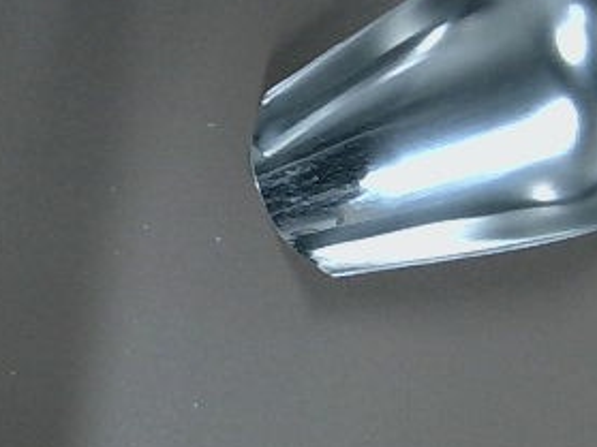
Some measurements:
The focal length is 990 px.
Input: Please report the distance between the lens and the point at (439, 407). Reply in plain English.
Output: Estimated at 38.0 cm.
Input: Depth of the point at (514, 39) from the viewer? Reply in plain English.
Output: 34.8 cm or so.
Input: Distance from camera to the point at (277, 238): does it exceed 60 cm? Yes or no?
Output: no
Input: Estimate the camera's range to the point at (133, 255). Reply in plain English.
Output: Its depth is about 36.8 cm.
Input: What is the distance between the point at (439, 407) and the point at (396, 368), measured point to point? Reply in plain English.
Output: About 2.2 cm apart.
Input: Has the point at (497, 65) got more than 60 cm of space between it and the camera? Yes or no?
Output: no
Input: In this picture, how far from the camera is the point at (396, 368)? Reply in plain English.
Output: About 37.8 cm.
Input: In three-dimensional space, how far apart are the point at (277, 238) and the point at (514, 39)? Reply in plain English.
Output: roughly 10.7 cm
